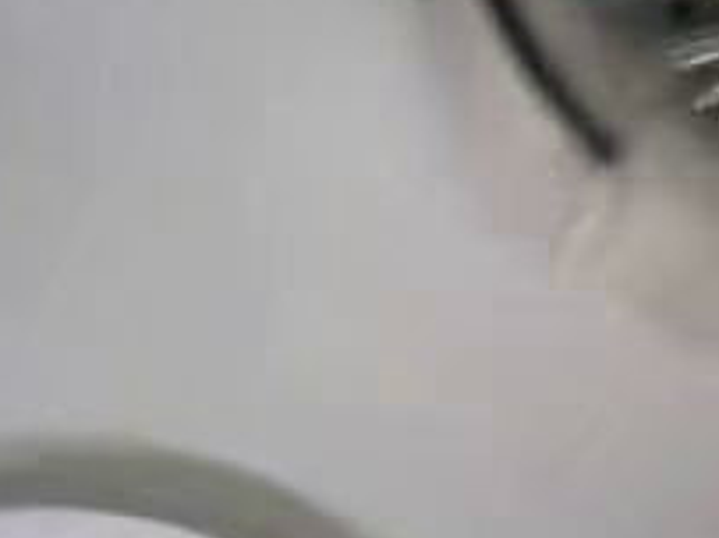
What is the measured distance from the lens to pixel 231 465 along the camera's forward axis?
0.464m

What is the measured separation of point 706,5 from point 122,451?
0.882ft

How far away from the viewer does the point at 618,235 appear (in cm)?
28.4

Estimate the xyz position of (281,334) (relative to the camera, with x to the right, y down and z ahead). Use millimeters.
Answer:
(-28, 26, 473)

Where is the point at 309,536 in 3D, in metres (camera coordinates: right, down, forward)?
(-0.018, 0.103, 0.461)

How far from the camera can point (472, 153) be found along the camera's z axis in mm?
486

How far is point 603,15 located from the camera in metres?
0.272

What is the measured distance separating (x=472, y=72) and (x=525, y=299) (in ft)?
0.312

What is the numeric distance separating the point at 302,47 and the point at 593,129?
0.203 meters

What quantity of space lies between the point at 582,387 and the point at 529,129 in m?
0.109

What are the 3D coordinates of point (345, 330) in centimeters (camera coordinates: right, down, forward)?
(-0.4, 2.5, 47.4)

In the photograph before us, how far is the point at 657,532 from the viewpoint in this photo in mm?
463

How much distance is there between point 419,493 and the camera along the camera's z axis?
464mm

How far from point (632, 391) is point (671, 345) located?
0.084 feet

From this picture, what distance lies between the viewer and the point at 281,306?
0.475 m

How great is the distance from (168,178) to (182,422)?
94mm

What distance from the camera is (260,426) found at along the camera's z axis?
0.467 m

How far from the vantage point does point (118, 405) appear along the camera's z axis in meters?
0.468
